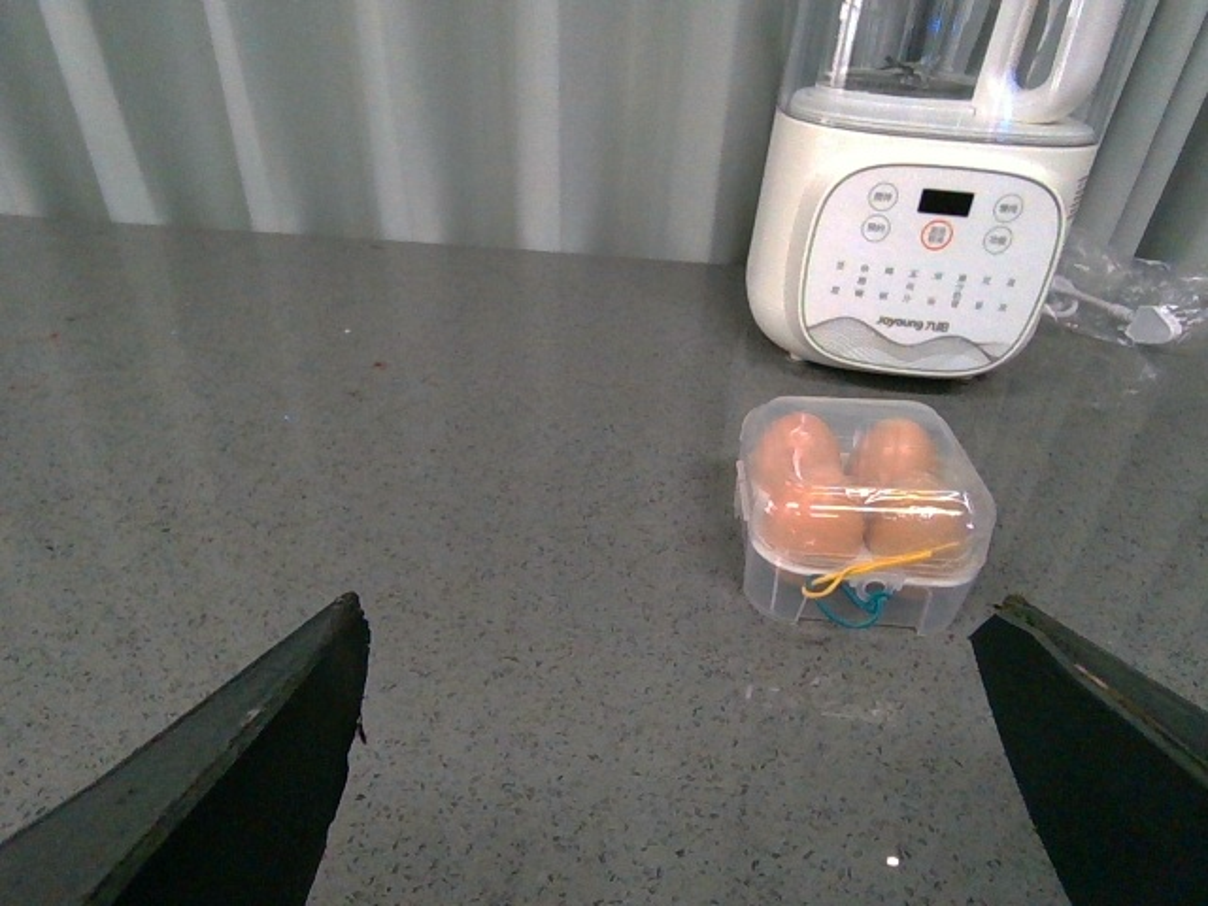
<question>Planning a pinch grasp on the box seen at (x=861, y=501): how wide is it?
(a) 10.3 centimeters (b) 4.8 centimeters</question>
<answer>a</answer>
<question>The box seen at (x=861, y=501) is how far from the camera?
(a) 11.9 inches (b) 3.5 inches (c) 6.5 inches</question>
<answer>a</answer>
